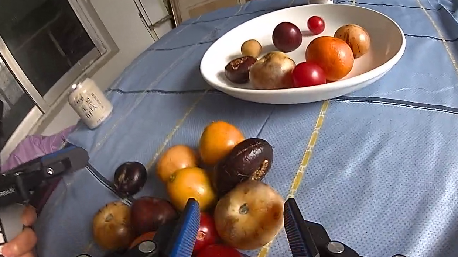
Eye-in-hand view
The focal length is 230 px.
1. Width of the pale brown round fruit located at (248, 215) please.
4.3 cm
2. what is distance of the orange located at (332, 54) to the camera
18.2 cm
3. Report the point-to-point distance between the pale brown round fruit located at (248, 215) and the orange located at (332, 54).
15.5 cm
